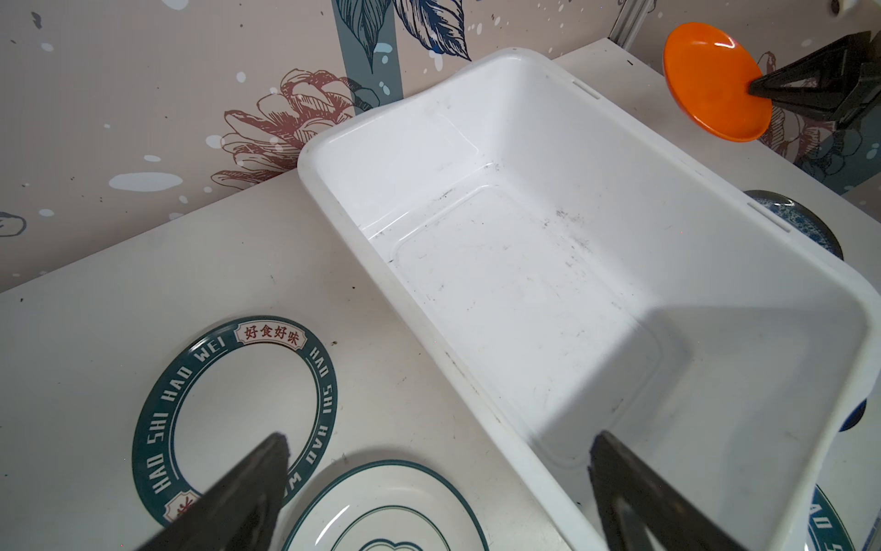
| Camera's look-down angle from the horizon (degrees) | 62 |
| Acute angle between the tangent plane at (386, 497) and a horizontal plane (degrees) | 26 |
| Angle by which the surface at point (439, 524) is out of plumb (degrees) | 89 |
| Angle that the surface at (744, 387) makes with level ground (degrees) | 89 |
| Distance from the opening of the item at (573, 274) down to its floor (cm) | 14 |
